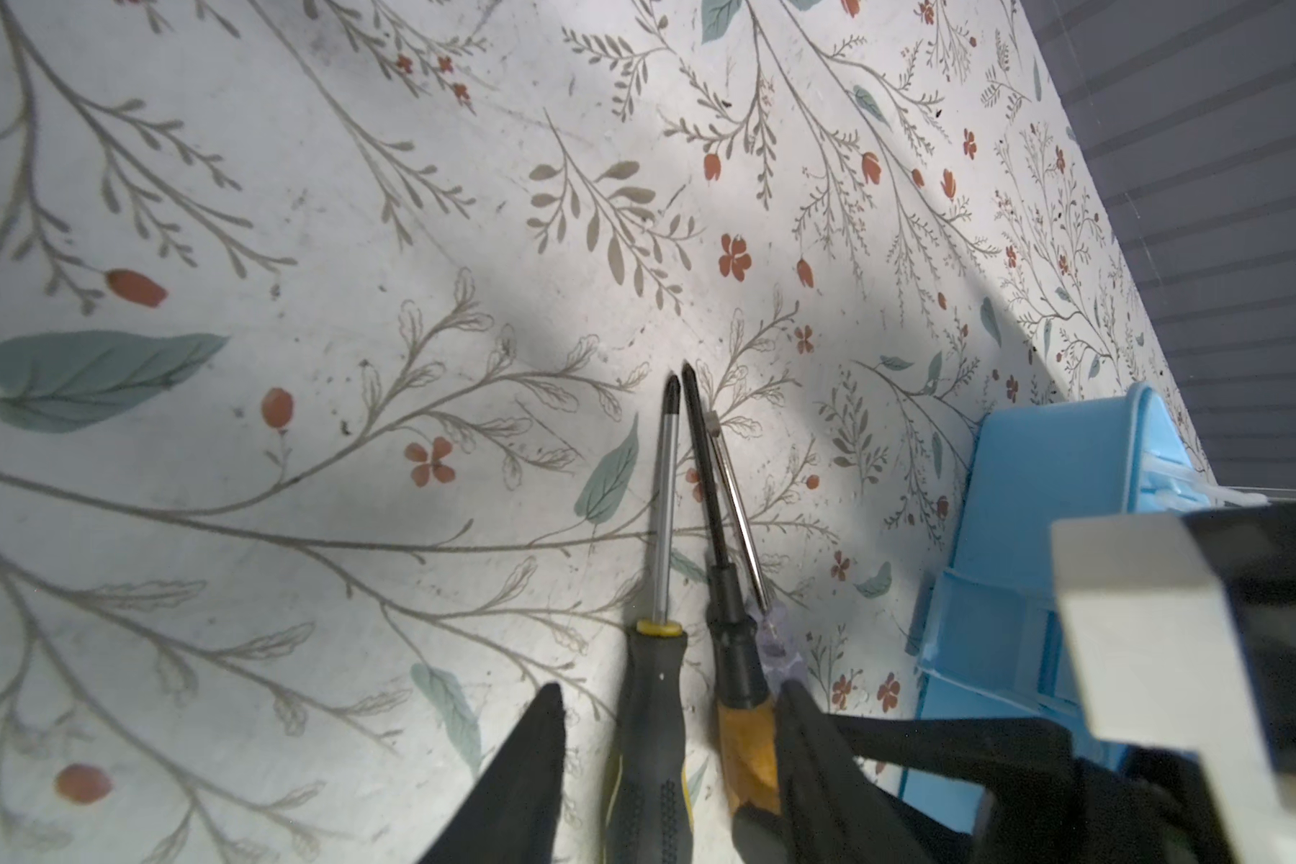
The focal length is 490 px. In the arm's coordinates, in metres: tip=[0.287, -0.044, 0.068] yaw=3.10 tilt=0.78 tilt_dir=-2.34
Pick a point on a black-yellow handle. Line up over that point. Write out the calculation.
Black-yellow handle: pixel (651, 733)
Spot straight below the gripper: (557, 637)
Offset right in the picture ≈ 0.022 m
Offset up in the picture ≈ -0.024 m
Picture right, in the arm's axes = (cos(yaw), sin(yaw)) = (cos(3.10), sin(3.10)) = (-0.999, 0.042)
Picture up, in the arm's axes = (-sin(yaw), cos(yaw)) = (-0.042, -0.999)
Move = offset right × picture right + offset up × picture up = 0.022 × (-0.999, 0.042) + (-0.024) × (-0.042, -0.999) = (-0.021, 0.025) m
Target = tip + move = (0.287, -0.044) + (-0.021, 0.025) = (0.266, -0.019) m
Length of the move = √((-0.021)² + 0.025²) = 0.033 m
Lined up already (within 0.02 m)? 0.033 ≥ 0.02, so no
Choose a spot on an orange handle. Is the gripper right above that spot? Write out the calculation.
Orange handle: pixel (748, 726)
Spot straight below the gripper: (557, 637)
Offset right in the picture ≈ 0.060 m
Offset up in the picture ≈ -0.033 m
Picture right, in the arm's axes = (cos(yaw), sin(yaw)) = (cos(3.10), sin(3.10)) = (-0.999, 0.042)
Picture up, in the arm's axes = (-sin(yaw), cos(yaw)) = (-0.042, -0.999)
Move = offset right × picture right + offset up × picture up = 0.060 × (-0.999, 0.042) + (-0.033) × (-0.042, -0.999) = (-0.059, 0.035) m
Target = tip + move = (0.287, -0.044) + (-0.059, 0.035) = (0.228, -0.009) m
Length of the move = √((-0.059)² + 0.035²) = 0.069 m
Lined up (within 0.02 m)? 0.069 ≥ 0.02, so no
